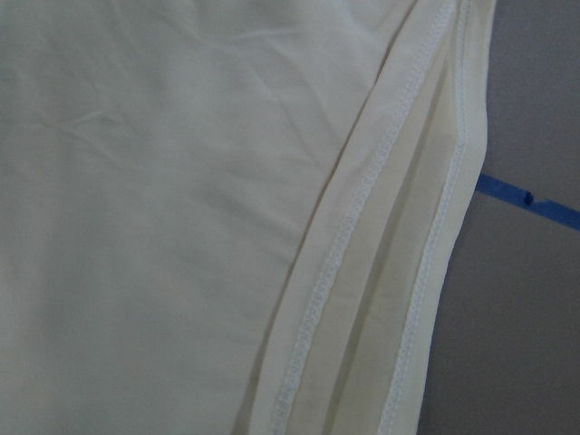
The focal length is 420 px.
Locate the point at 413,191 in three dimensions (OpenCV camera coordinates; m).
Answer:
(0.061, -0.012, 0.209)

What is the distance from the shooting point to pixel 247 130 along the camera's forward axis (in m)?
0.197

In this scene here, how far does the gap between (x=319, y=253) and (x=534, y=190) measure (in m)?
0.119

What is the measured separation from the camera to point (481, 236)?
0.210 meters

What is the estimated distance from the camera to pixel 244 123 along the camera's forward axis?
0.649ft

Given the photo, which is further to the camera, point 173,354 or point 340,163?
point 340,163

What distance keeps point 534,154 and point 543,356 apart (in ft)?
0.338

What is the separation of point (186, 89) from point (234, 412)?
15.0cm

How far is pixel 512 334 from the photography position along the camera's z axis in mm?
205

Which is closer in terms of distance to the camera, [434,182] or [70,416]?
[70,416]

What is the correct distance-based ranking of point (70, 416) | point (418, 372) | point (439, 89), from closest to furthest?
1. point (70, 416)
2. point (418, 372)
3. point (439, 89)

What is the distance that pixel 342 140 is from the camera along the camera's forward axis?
20.7 centimetres

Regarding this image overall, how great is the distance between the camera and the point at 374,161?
206 mm

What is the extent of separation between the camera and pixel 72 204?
18.9 centimetres

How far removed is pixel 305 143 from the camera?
20.2 cm

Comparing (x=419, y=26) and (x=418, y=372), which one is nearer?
(x=418, y=372)

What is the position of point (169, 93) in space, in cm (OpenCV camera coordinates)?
(-5.8, -5.8, 19.8)

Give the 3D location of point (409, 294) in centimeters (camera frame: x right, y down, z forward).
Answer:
(5.7, 3.8, 20.1)

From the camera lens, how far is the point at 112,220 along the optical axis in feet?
0.621

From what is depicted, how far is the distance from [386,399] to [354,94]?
148mm

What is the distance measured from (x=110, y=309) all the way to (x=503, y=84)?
0.752ft

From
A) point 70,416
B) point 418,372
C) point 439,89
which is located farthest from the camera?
point 439,89

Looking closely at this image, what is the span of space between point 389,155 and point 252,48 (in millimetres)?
87
